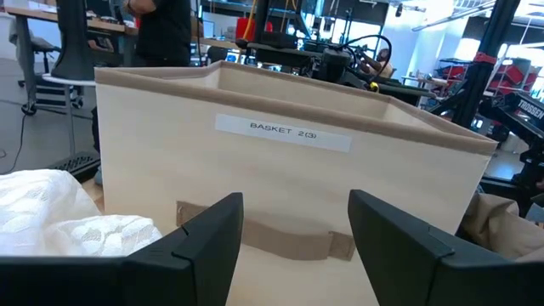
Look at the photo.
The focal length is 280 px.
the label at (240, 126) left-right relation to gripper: Left
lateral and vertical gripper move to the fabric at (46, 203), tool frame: 140mm to the left, 23mm down
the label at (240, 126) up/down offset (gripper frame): 7mm up
